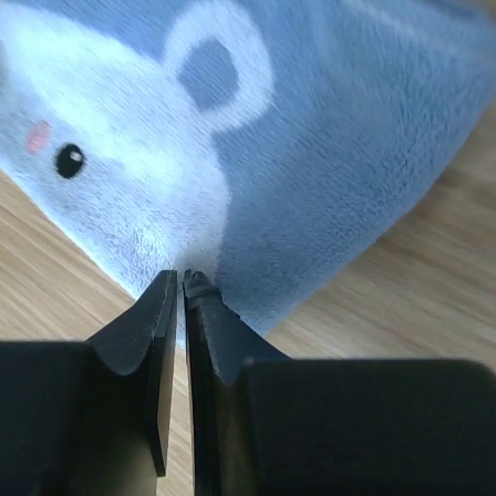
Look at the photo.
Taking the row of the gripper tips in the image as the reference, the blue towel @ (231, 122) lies above it.
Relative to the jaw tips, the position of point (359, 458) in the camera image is lower.
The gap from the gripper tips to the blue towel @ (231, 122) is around 56mm.
